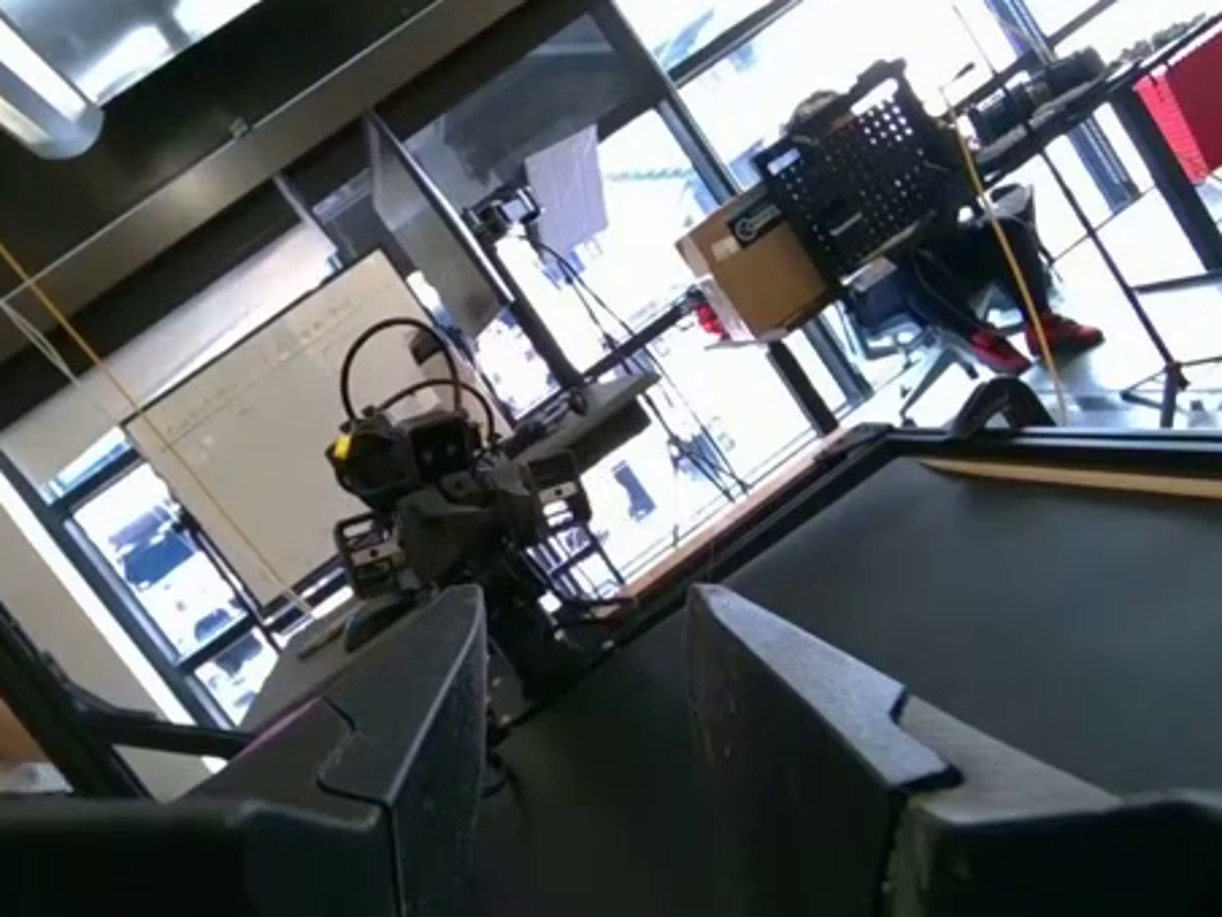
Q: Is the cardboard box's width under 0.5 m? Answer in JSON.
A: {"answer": true}
